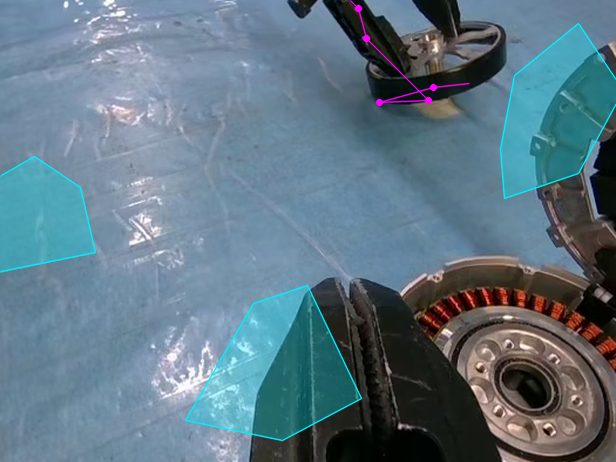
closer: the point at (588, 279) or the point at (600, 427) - The point at (600, 427).
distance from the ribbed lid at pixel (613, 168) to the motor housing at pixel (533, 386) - 7 centimetres.
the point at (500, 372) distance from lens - 15 centimetres.
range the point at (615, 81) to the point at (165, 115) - 24 centimetres.
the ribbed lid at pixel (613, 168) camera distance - 14 centimetres.
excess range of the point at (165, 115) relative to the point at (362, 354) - 22 centimetres.
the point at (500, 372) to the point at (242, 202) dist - 14 centimetres.
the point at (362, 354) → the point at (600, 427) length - 10 centimetres.
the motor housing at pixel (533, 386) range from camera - 15 centimetres.
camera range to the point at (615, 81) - 13 centimetres.
